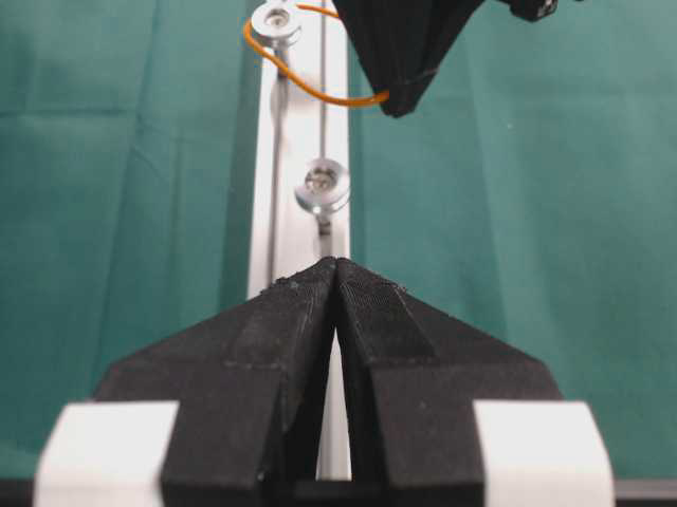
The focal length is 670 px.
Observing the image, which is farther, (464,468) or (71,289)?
(71,289)

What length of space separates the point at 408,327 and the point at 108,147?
42.8 centimetres

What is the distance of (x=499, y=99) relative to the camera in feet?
1.57

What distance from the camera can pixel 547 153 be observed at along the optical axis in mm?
453

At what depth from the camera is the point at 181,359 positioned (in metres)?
0.06

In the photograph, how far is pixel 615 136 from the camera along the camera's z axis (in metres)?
0.46

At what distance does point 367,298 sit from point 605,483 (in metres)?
0.05

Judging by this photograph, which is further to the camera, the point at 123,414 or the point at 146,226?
the point at 146,226

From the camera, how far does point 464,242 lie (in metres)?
0.42

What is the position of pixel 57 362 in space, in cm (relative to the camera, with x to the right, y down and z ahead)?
(-15.4, 6.5, 38.6)

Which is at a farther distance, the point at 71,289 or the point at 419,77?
the point at 71,289

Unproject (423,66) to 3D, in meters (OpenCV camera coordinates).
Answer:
(0.034, -0.065, 0.238)

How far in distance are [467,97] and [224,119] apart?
0.569 feet

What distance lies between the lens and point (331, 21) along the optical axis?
0.51 metres

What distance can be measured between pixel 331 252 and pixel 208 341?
329mm

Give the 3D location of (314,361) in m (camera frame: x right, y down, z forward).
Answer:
(-0.002, 0.015, 0.092)

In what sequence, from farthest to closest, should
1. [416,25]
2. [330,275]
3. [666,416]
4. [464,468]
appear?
[666,416] > [416,25] > [330,275] > [464,468]

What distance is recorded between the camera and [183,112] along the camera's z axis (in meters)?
0.48

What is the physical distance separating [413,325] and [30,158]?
1.463 ft

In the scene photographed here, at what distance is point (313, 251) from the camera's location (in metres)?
0.40

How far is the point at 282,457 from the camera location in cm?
6.5

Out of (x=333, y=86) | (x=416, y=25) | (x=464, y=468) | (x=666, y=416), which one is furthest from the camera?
(x=333, y=86)

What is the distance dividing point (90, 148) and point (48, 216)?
2.33 inches
